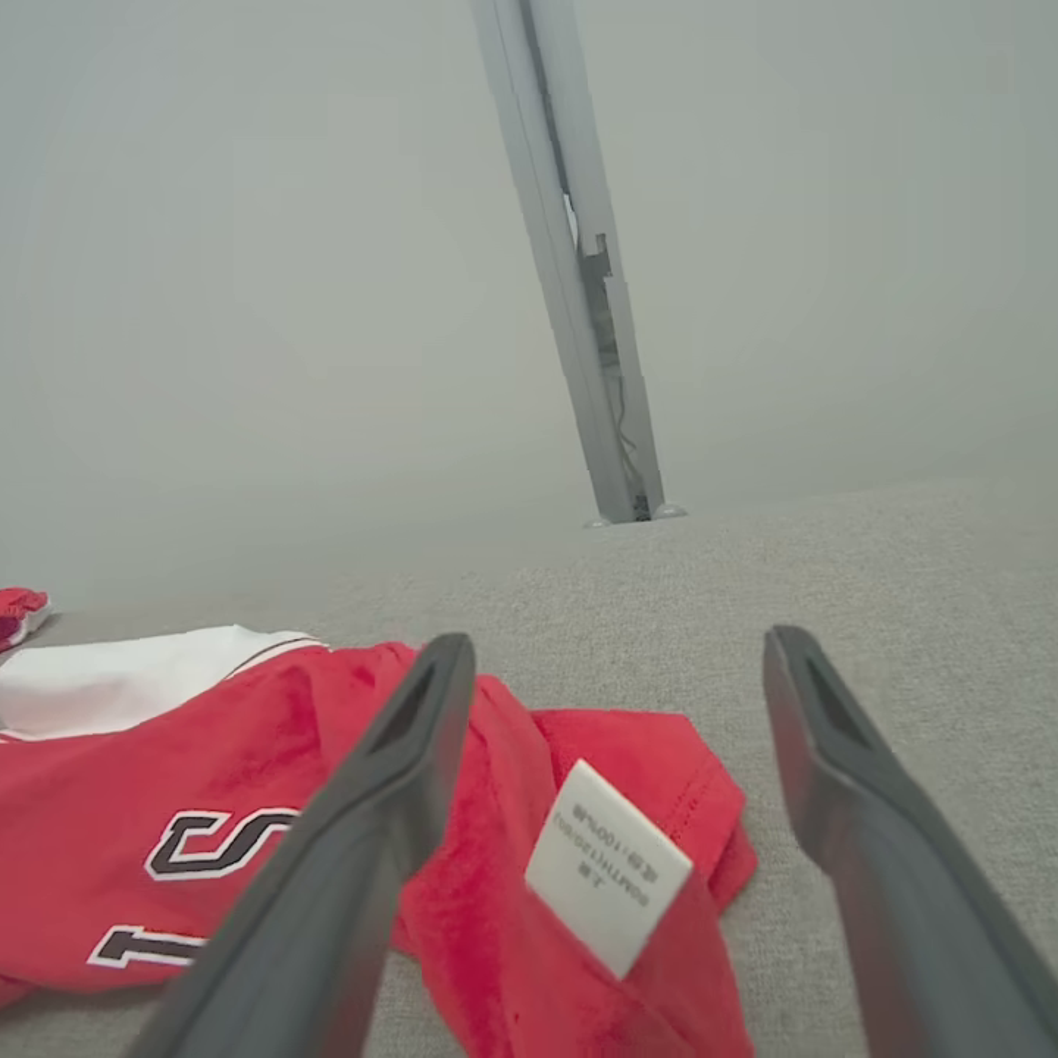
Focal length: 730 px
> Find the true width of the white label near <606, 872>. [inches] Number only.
1.0
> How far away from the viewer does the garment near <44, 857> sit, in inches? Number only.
9.1
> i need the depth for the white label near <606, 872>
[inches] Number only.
4.8
